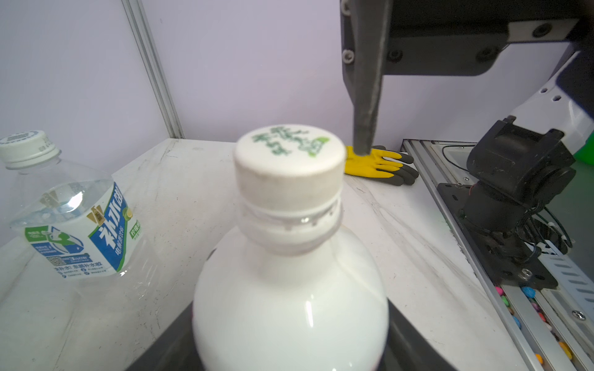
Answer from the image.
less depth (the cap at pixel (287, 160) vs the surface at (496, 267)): The cap at pixel (287, 160)
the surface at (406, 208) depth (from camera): 385 mm
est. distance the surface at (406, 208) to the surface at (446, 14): 341 mm
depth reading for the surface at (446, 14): 96 mm
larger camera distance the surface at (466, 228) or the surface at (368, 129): The surface at (466, 228)
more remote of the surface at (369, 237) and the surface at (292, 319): The surface at (369, 237)
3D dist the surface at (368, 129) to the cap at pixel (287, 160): 29 mm
